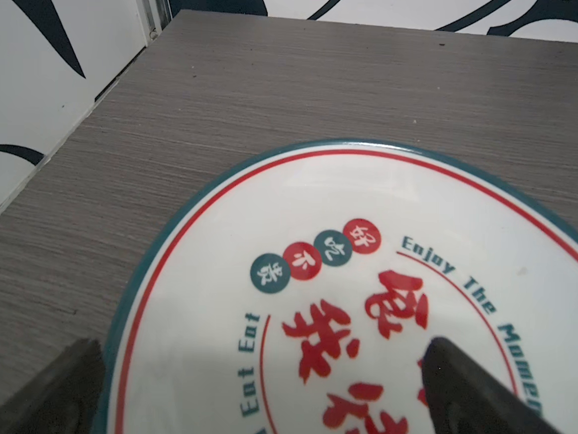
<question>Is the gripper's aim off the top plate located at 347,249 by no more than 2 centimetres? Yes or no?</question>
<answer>No.</answer>
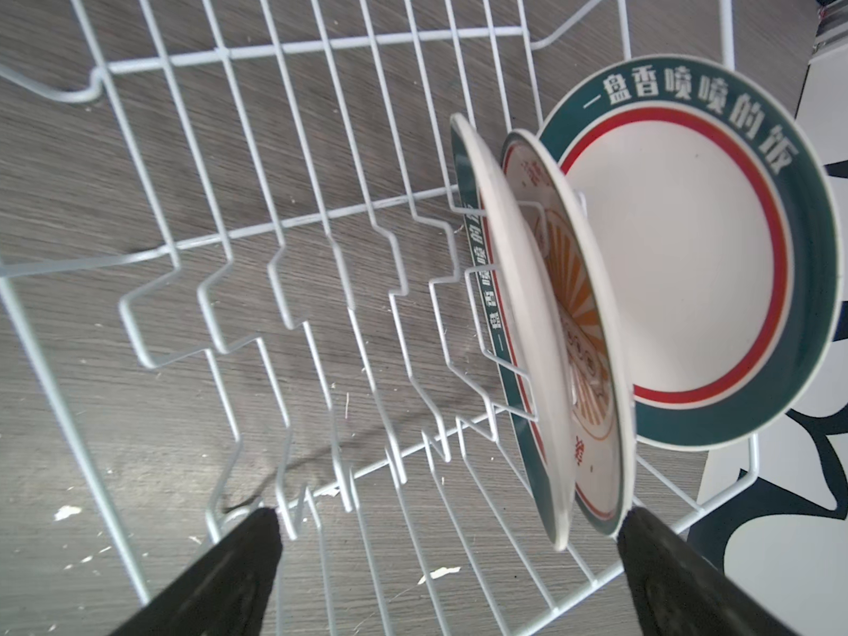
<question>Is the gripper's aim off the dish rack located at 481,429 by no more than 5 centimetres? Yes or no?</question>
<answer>No.</answer>
